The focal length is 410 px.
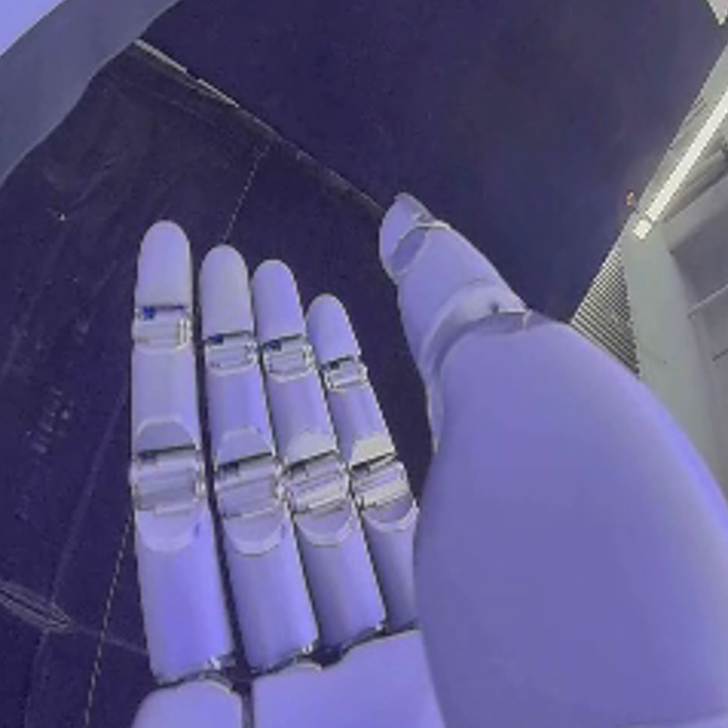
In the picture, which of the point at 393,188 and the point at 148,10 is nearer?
the point at 148,10

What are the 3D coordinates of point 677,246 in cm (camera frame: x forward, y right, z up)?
(252.2, 237.8, 77.5)

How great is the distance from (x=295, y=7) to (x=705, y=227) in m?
3.109

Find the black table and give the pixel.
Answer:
[22,417]

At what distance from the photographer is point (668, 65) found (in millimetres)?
806

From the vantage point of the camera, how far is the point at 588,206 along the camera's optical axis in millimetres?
1026

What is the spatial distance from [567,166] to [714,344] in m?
2.246

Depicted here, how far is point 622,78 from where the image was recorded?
33.23 inches

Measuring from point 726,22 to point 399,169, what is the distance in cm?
102.0

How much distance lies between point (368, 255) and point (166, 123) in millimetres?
535

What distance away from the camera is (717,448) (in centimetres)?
185.4

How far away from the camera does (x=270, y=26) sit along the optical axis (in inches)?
32.76

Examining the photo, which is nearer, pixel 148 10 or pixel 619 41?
pixel 148 10

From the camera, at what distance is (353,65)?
876mm

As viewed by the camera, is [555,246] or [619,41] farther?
[555,246]

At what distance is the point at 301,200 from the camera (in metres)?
0.945

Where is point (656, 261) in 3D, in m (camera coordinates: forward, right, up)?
(2.255, 1.916, 0.580)

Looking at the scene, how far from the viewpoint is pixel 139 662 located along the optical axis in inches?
23.51
